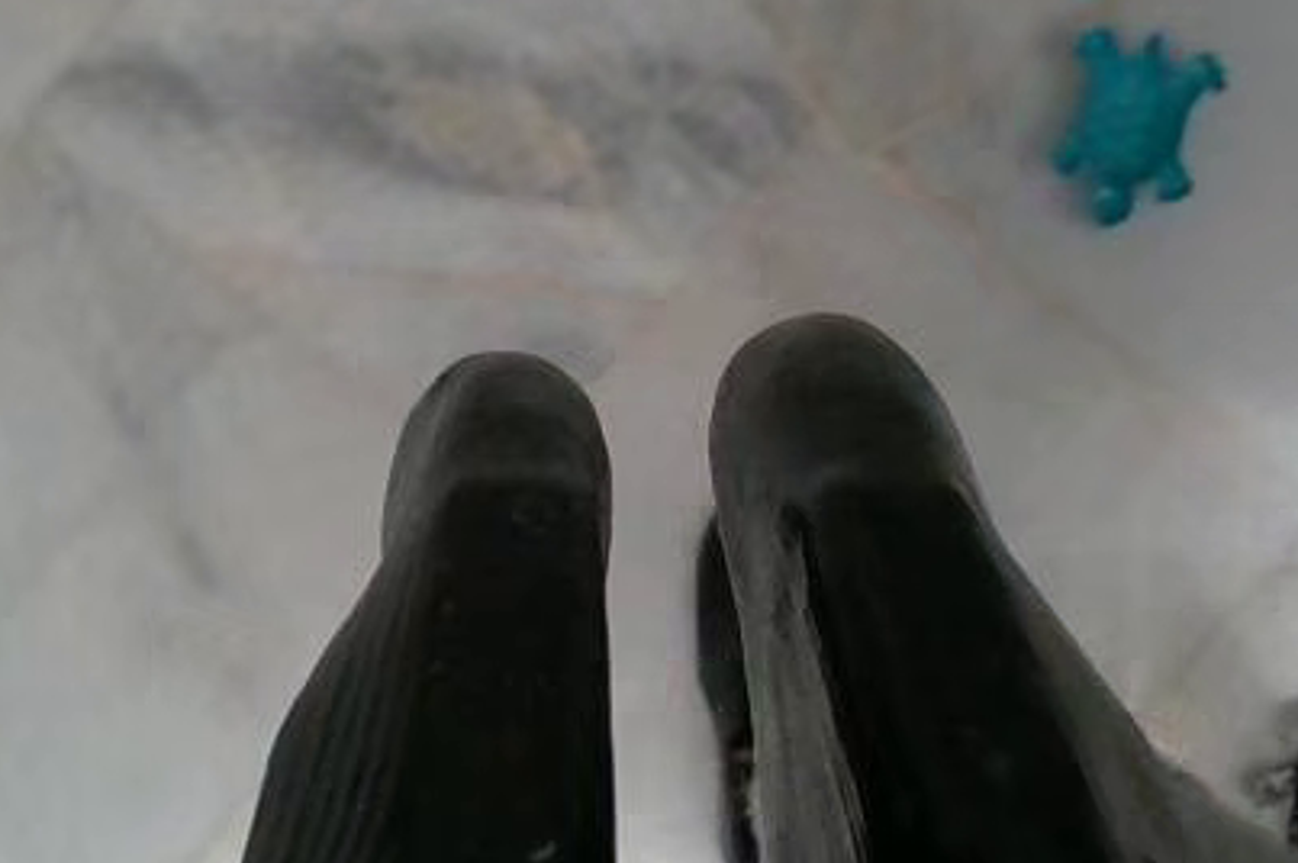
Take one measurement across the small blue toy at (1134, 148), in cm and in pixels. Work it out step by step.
Real size ≈ 8.8 cm
Opposite edges: (1121, 220), (1156, 37)
Size in the image = √((1156 - 1121)² + (220 - 37)²) = 186 px
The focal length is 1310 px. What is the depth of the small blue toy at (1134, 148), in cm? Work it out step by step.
Depth = focal length · real size / size in the image = 1310 · 8.8 / 186 = 62.0 cm
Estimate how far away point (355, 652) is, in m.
0.067
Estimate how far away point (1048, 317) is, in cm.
63.0
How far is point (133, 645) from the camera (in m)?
0.665
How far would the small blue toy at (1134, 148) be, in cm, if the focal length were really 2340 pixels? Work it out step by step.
Depth = focal length · real size / size in the image = 2340 · 8.8 / 186 = 110.7 cm
